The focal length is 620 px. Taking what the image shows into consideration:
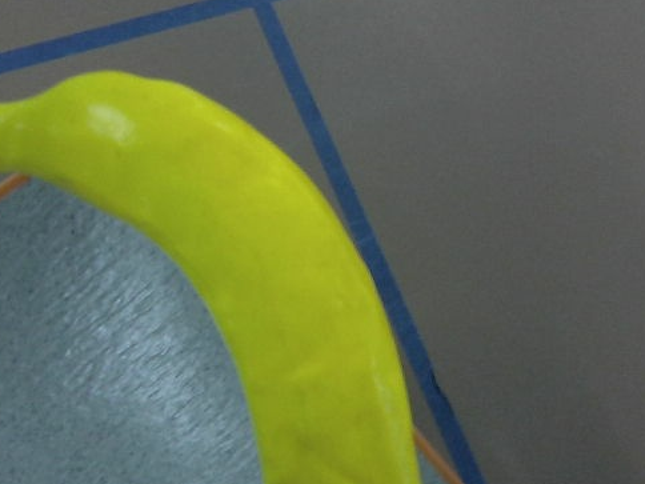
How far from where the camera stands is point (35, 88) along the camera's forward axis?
0.285 meters

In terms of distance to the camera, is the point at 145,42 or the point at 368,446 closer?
the point at 368,446

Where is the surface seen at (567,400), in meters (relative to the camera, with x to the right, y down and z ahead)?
(0.119, 0.077, 0.304)

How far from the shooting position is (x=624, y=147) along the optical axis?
13.45 inches

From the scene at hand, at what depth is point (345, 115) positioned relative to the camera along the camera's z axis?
0.313 m

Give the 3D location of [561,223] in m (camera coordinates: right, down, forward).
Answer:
(0.123, -0.009, 0.324)

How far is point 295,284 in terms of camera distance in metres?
0.123

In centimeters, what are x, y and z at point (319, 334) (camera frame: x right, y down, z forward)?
(-0.1, 1.8, 12.1)

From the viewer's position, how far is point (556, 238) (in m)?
0.322

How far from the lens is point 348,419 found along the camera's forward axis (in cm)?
11.9

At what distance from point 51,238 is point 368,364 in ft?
0.478

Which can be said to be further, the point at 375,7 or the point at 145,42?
the point at 375,7

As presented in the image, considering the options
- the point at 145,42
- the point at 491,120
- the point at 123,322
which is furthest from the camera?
the point at 491,120

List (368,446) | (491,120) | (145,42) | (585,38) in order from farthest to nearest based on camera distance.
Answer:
(585,38)
(491,120)
(145,42)
(368,446)

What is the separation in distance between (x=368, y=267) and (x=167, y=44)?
146 mm

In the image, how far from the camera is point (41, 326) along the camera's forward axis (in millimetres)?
221

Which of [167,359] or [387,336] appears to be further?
[167,359]

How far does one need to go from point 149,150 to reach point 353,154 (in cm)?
18.8

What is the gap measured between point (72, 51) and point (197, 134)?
0.198m

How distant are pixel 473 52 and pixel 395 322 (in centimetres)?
15.2

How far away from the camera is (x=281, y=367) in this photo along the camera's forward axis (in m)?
0.122

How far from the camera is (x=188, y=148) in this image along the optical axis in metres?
0.129

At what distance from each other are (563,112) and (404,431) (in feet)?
0.870
